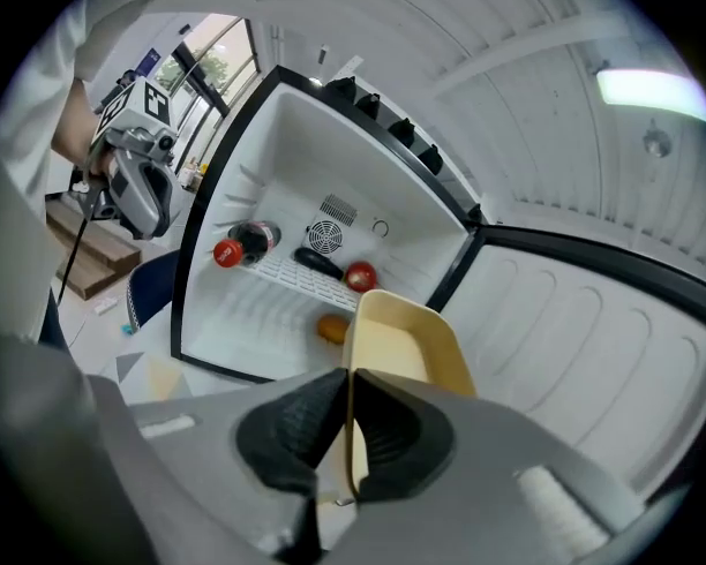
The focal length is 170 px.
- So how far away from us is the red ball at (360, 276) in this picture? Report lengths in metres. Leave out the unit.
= 0.437
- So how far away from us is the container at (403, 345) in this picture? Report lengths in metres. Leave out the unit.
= 0.170
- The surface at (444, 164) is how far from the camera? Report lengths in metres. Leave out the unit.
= 0.877
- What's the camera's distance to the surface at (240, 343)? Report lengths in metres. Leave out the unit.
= 0.314
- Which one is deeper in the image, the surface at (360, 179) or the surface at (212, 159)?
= surface at (360, 179)
